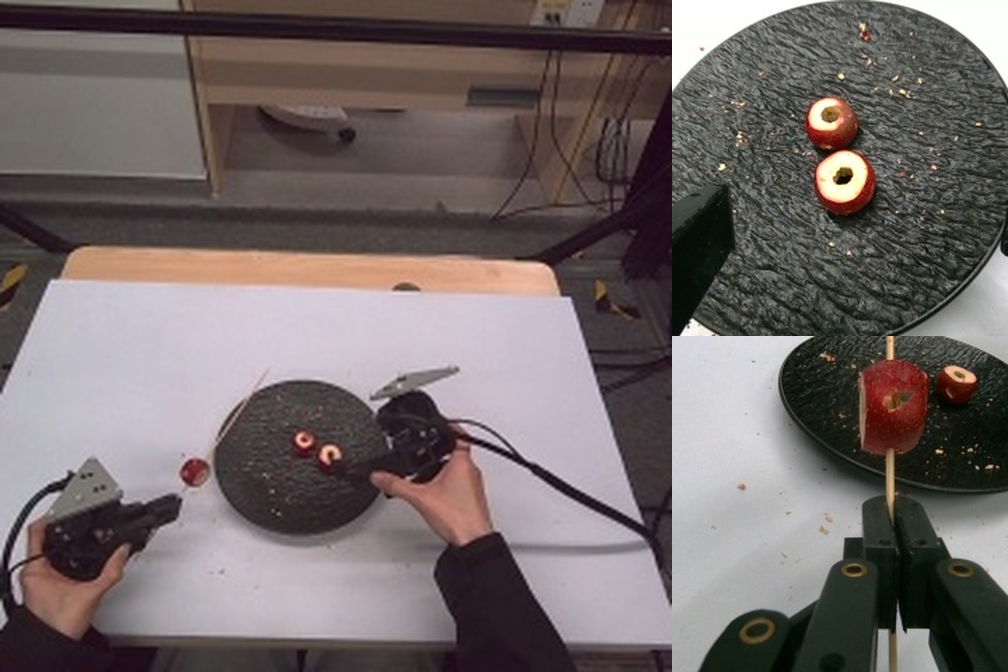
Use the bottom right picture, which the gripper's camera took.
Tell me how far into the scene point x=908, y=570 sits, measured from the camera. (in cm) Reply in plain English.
The camera sees point x=908, y=570 at a depth of 7.6 cm.
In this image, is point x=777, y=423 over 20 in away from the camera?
No.
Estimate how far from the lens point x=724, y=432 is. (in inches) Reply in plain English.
Point x=724, y=432 lies at roughly 8.0 in from the camera.
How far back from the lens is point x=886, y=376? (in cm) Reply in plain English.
Point x=886, y=376 sits 8.0 cm from the camera.
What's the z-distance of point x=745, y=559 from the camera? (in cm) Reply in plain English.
Point x=745, y=559 appears at a camera distance of 14.7 cm.
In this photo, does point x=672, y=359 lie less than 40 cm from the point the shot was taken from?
Yes.
